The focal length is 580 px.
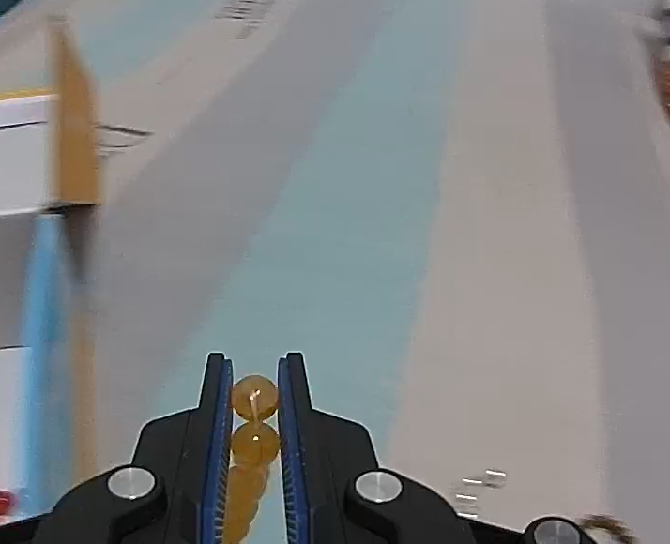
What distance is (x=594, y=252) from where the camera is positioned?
1.707ft

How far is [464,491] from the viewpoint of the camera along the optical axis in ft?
1.08

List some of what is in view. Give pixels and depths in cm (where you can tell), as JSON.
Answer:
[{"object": "striped bed sheet", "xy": [339, 182], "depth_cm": 57.2}, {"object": "yellow bead bracelet", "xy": [252, 446]}]

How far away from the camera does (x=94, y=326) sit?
15.74 inches

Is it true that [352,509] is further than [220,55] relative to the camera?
No

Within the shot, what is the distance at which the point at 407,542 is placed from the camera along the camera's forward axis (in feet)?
0.22

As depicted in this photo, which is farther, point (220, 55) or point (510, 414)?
point (220, 55)

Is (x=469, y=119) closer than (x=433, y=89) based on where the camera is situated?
Yes

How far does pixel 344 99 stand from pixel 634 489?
1.835 ft

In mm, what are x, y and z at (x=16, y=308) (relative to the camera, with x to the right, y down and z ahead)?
(-212, 27, 345)

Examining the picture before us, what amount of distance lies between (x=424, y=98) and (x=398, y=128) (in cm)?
9.9

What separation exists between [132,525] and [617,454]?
0.37 meters

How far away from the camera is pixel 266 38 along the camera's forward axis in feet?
2.81

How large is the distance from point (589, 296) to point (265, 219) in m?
0.30

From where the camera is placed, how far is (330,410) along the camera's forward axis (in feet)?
1.21

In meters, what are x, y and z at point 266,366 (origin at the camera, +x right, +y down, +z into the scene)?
(-0.046, 0.065, 0.391)

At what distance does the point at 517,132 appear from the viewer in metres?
0.69

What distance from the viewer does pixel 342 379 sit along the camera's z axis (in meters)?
0.39
